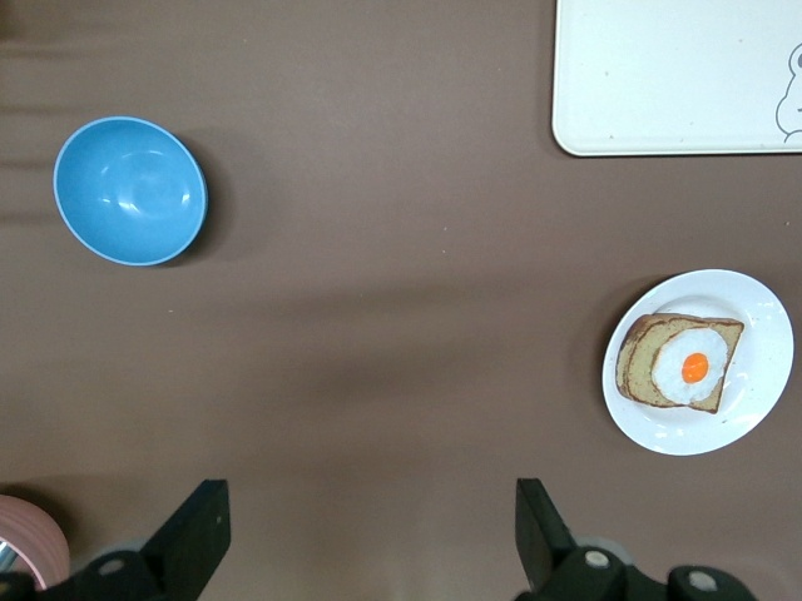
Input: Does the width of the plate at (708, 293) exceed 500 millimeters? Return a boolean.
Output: false
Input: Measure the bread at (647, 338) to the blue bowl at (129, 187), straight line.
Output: 562 millimeters
